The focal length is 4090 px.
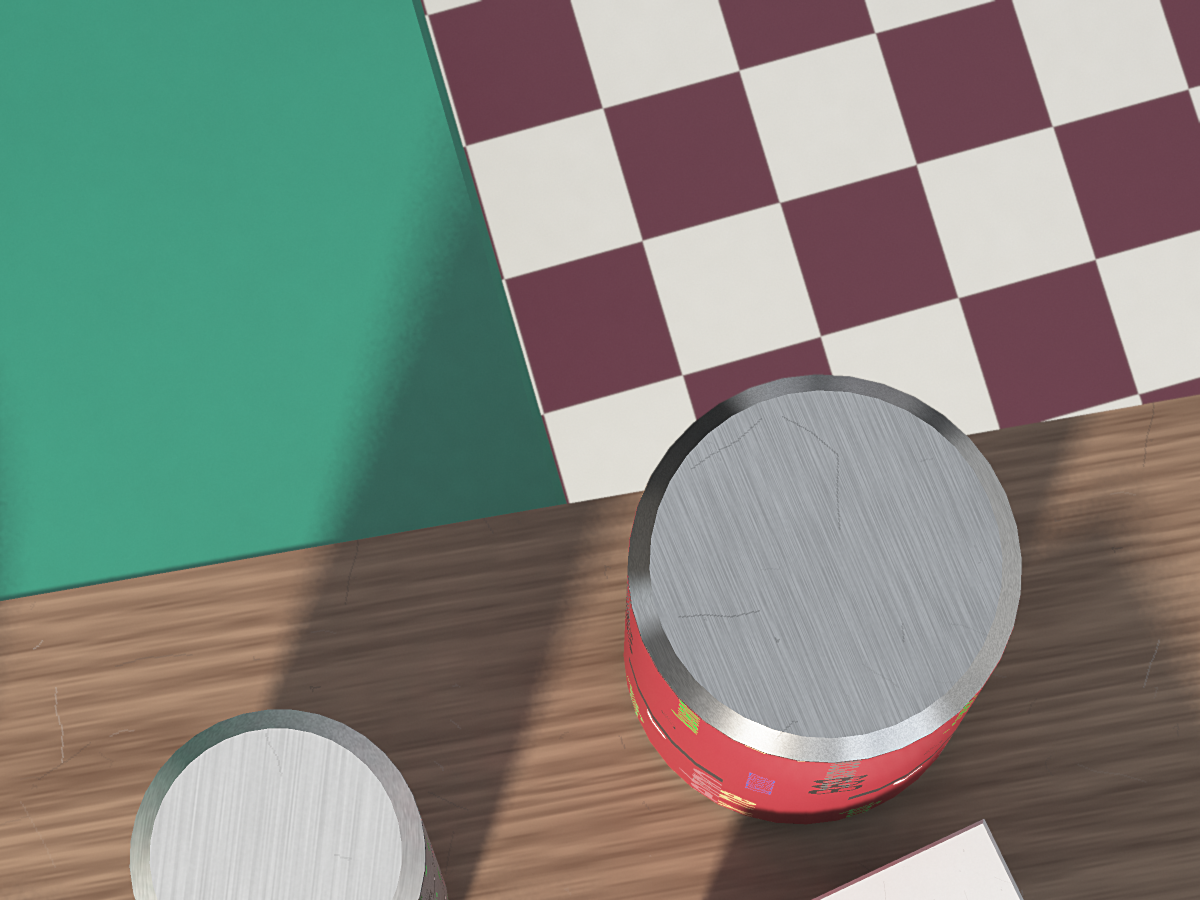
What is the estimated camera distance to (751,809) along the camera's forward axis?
33.36 inches

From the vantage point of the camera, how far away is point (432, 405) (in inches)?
34.79

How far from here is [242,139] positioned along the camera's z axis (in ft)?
2.938

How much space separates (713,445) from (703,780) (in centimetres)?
9.9

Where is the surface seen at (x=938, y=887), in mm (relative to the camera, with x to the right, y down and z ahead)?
(68, 88, 821)

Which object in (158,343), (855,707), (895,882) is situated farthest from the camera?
(158,343)

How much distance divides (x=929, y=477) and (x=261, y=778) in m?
0.138

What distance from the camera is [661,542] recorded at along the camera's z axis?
30.12 inches

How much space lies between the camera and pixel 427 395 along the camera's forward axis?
2.900ft

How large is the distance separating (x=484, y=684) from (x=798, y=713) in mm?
128

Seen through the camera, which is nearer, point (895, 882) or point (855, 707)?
point (855, 707)

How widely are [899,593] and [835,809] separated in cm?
8.9

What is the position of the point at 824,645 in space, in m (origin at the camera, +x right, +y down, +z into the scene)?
(0.042, 0.036, 0.761)

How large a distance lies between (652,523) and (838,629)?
4.0cm

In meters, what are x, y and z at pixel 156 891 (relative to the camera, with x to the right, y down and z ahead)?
(-0.079, 0.079, 0.728)

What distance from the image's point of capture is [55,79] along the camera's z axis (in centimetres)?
89.8

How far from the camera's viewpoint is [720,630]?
0.762 metres

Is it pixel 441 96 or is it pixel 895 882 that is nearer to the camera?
pixel 895 882

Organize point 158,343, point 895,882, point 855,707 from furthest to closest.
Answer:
1. point 158,343
2. point 895,882
3. point 855,707

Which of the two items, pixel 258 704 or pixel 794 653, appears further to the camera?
pixel 258 704

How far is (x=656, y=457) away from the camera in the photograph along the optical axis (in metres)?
1.682

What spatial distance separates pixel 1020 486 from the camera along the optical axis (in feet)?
2.885

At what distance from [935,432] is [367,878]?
5.42 inches
